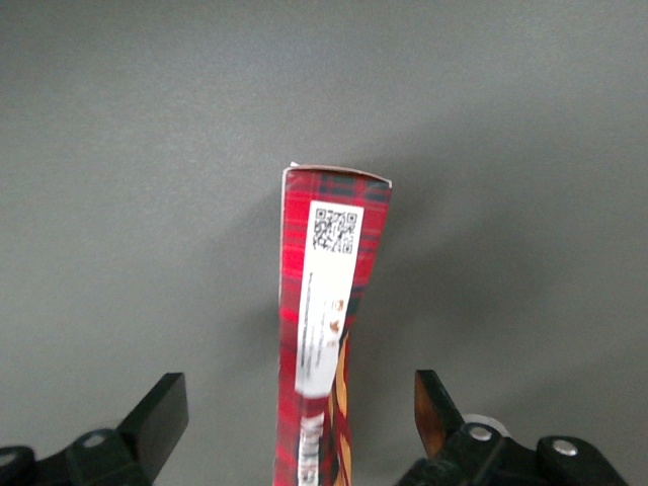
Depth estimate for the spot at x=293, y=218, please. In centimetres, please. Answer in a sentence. The spot at x=293, y=218 lies at roughly 14 centimetres from the camera.
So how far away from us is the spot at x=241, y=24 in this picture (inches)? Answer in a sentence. Measured from the camera, the spot at x=241, y=24 is 9 inches away.
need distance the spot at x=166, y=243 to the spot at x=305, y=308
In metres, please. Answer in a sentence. The distance from the spot at x=166, y=243 to the spot at x=305, y=308 is 0.14 metres.
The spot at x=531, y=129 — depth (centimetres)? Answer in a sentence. The distance from the camera to the spot at x=531, y=129 is 24 centimetres.
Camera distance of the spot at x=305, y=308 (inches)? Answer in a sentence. The spot at x=305, y=308 sits 6 inches from the camera.
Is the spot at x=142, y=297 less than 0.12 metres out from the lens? no
